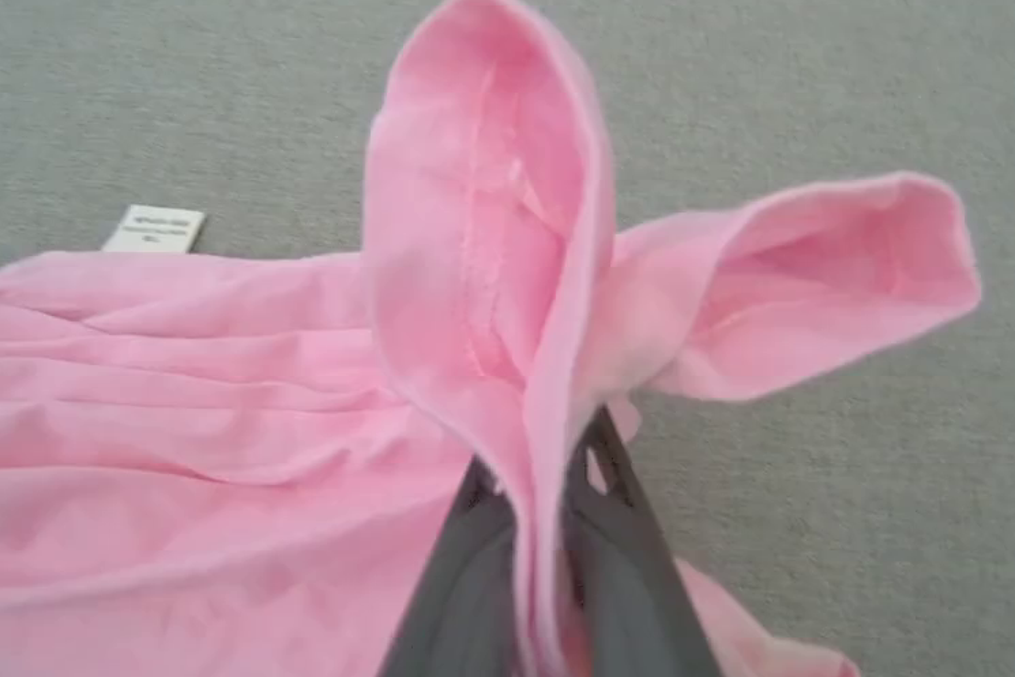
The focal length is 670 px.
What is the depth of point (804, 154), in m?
0.259
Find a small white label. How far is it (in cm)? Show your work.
Location: (158, 230)
Endpoints: (116, 227), (198, 229)
Apparent span = sqrt((198 - 116)^2 + (229 - 227)^2) = 82 px
Physical span ≈ 2.9 cm
Distance = focal length * physical span / apparent span = 670 * 2.9 / 82 = 23.7 cm
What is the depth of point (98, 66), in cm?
26.9
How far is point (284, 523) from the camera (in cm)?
17.4
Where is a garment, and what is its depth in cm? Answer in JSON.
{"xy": [74, 469], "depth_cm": 17.3}
